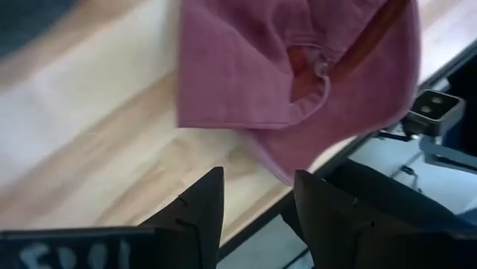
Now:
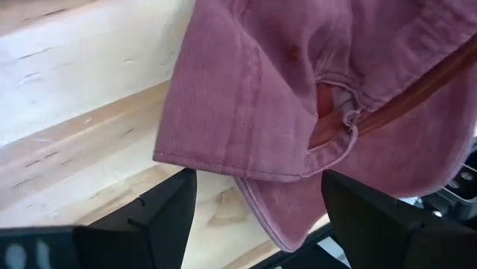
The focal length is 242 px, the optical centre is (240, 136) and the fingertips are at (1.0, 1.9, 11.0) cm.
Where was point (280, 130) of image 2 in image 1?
[263, 91]
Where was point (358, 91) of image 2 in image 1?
[324, 47]
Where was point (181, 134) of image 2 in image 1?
[193, 105]
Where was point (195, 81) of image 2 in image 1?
[194, 66]
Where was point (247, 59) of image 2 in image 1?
[226, 42]
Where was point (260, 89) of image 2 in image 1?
[241, 63]
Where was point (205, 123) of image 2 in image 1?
[208, 95]
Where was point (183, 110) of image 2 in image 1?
[191, 88]
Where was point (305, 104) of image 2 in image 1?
[280, 67]
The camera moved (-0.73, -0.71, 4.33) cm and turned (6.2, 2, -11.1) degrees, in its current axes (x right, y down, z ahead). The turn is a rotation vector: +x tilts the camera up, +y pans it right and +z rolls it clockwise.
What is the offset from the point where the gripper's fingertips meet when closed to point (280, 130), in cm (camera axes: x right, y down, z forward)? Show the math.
Same point in image 1: (263, 91)
Lens distortion: small
Without the rotation = (263, 91) rotated by (-6.2, -2, 11.1) degrees = (260, 122)
Parallax in x = 260 - 280 = -20 px
Pixels from centre = 260 - 240 = 20 px
Depth = (focal length * move right - pixels from centre * move ahead) / parallax = (242 * (-0.73) - 20 * 4.33) / (-20) = (-176.66 - 86.6) / (-20) = -263.26 / (-20) = 13.2 cm
Right of the camera = (x - centre x) * depth / focal length = (280 - 240) * 13.2 / 242 = 2.2 cm
Down from the camera = (y - centre y) * depth / focal length = (130 - 136) * 13.2 / 242 = -0.3 cm
From the fingertips = (right, down, depth) - fingertips = (2.2, -0.3, 13.2) - (1.0, 1.9, 11.0) = (1.2, -2.2, 2.2) cm
Would closing now pinch that exact spot? no
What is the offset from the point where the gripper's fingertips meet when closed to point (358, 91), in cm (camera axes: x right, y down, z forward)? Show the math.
Same point in image 1: (324, 47)
Lens distortion: small
Without the rotation = (324, 47) rotated by (-6.2, -2, 11.1) degrees = (325, 92)
Parallax in x = 325 - 358 = -33 px
Pixels from centre = 325 - 240 = 85 px
Depth = (focal length * move right - pixels from centre * move ahead) / parallax = (242 * (-0.73) - 85 * 4.33) / (-33) = (-176.66 - 368.05) / (-33) = -544.71 / (-33) = 16.5 cm
Right of the camera = (x - centre x) * depth / focal length = (358 - 240) * 16.5 / 242 = 8.0 cm
Down from the camera = (y - centre y) * depth / focal length = (91 - 136) * 16.5 / 242 = -3.1 cm
From the fingertips = (right, down, depth) - fingertips = (8.0, -3.1, 16.5) - (1.0, 1.9, 11.0) = (7.0, -5.0, 5.5) cm
Would closing now pinch that exact spot? no
